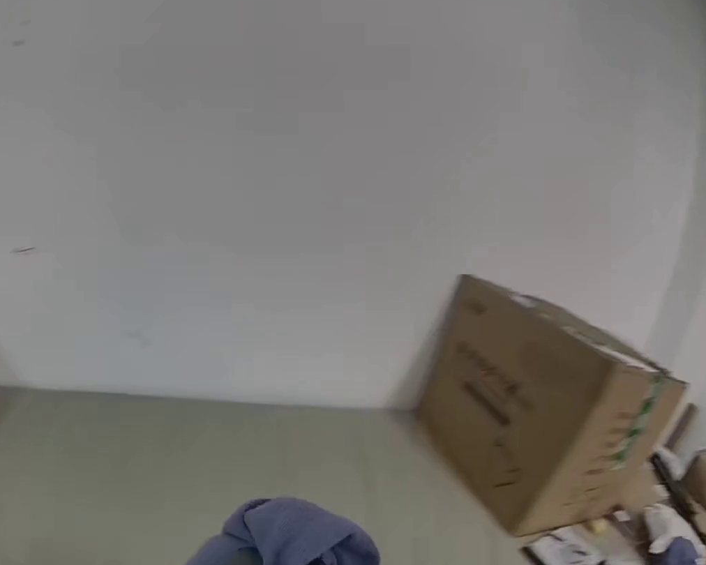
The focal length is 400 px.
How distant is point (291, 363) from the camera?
113.5 cm

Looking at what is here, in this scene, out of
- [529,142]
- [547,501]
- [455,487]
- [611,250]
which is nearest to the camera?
[547,501]

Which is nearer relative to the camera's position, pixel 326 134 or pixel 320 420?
pixel 326 134

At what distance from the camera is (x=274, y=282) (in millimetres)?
1055

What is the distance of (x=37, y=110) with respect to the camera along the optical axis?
71.1 cm

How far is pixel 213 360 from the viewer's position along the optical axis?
1.043 m

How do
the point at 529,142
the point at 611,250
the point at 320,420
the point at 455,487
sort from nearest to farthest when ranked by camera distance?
the point at 455,487 → the point at 320,420 → the point at 529,142 → the point at 611,250

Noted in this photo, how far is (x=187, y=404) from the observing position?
3.271 ft

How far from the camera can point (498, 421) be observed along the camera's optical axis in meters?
0.981

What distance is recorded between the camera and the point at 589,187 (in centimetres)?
138.9

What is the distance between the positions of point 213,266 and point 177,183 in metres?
0.232

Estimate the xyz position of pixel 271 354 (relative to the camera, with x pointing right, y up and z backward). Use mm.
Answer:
(-234, -205, -1104)

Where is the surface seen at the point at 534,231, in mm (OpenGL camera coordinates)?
(643, 203, -1341)

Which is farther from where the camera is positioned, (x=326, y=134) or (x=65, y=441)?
(x=326, y=134)

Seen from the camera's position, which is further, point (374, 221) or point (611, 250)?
point (611, 250)

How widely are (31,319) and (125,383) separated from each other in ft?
1.077

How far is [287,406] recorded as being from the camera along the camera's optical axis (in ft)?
3.766

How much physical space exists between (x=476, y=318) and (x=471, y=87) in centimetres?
69.8

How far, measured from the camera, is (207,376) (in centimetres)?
104.6

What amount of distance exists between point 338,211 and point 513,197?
0.614 m

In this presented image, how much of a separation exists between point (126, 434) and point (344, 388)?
2.233 feet

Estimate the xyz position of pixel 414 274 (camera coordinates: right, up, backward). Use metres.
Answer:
(0.187, 0.028, -1.211)

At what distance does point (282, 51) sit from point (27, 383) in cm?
113.2
